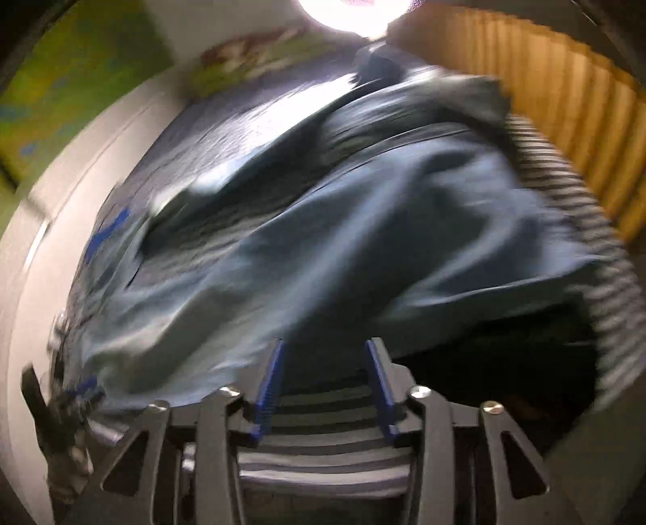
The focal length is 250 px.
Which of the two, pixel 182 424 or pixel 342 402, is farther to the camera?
pixel 342 402

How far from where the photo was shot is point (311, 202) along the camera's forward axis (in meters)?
0.221

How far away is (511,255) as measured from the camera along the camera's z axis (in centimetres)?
13.8

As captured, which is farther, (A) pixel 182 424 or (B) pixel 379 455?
(B) pixel 379 455

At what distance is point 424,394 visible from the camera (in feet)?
0.216

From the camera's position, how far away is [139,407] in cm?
20.1

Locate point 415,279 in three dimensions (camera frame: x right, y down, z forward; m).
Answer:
(0.070, 0.004, 0.174)

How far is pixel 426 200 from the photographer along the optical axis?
0.178 metres

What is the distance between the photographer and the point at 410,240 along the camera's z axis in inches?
7.02

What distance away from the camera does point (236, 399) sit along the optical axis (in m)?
0.065

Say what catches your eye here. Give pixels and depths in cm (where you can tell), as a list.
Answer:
- striped sheet [319, 440]: 15.9 cm
- pants [362, 226]: 18.8 cm
- blue cloth [108, 230]
- wooden slatted panel [565, 122]
- green patterned pillow [258, 52]

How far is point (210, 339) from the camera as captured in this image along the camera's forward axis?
0.221 m

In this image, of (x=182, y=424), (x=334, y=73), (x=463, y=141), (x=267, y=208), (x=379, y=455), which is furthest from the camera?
(x=334, y=73)

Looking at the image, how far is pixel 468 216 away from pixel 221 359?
24.7 centimetres

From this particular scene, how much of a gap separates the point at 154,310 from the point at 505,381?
0.394 m

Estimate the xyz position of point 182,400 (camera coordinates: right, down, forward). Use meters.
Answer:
(-0.138, 0.125, 0.195)

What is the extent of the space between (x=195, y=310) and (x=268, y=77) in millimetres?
1194

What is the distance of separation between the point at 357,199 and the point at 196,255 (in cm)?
23.5
